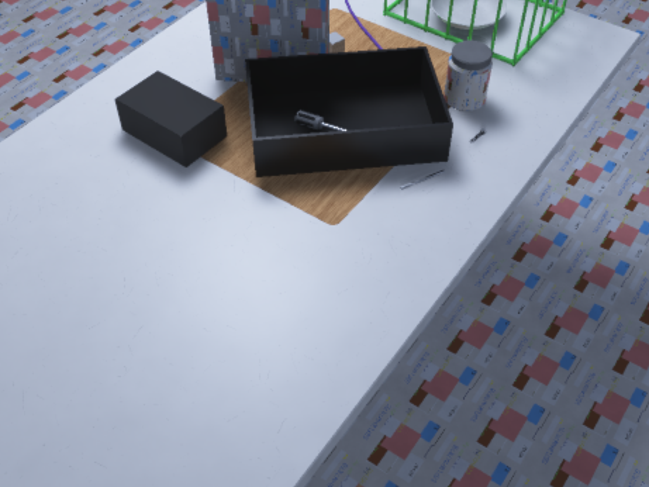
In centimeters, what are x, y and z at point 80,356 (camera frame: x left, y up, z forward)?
(30.7, -14.3, 101.2)

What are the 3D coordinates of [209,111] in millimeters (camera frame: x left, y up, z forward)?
(177, 202, 1228)

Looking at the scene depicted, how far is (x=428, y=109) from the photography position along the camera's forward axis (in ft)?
4.345

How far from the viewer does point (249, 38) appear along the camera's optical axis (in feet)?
4.305

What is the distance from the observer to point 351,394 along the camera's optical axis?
975 mm

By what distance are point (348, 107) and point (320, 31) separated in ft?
0.432

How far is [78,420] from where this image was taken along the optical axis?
95.4 cm

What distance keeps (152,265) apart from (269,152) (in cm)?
24.1

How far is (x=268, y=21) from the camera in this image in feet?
4.212

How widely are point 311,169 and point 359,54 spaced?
22.9 centimetres

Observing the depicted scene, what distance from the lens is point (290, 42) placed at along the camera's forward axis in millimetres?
1309

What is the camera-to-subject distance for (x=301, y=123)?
1.286 m

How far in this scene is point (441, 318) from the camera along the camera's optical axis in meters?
1.788

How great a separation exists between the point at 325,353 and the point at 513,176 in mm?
432
